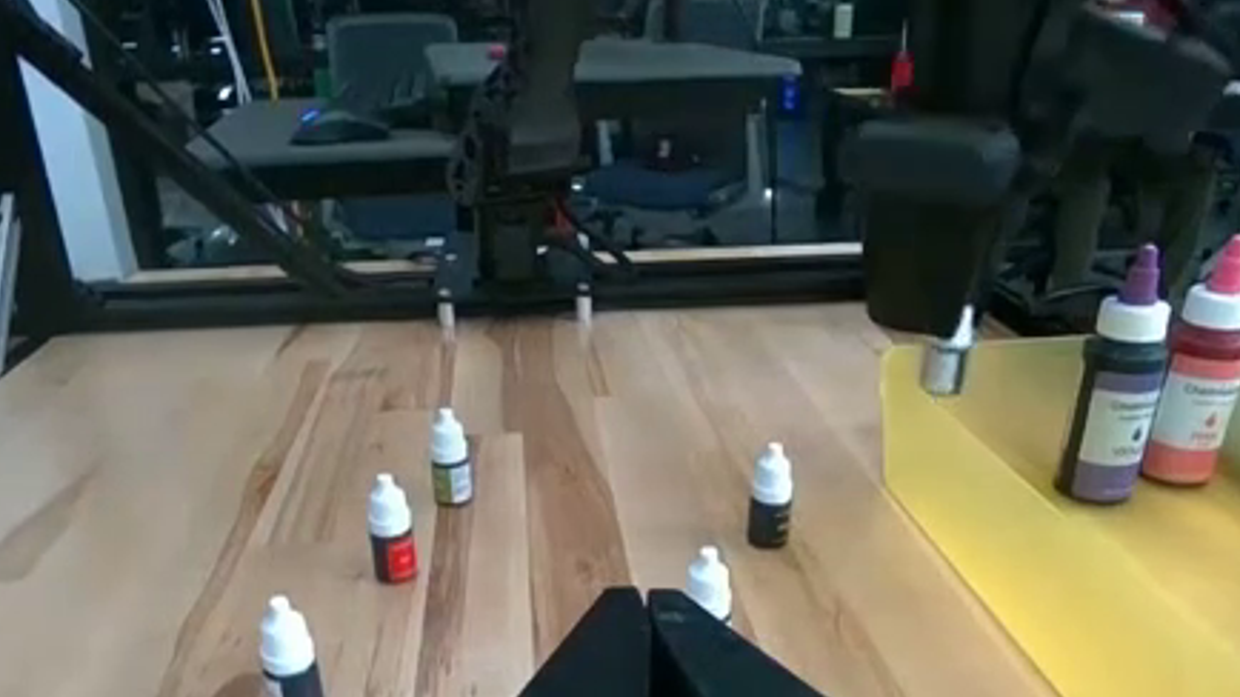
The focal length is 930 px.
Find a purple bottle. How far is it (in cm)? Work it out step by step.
Location: (1124, 352)
Endpoints: (1096, 501), (1147, 246)
Apparent size = √((1147 − 1096)² + (501 − 246)²) = 260 px
True size ≈ 12.1 cm
Distance from the camera = focal length × true size / apparent size = 930 × 12.1 / 260 = 43.3 cm
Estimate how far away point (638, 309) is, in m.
0.74
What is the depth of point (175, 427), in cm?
56.3
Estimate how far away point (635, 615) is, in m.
0.10
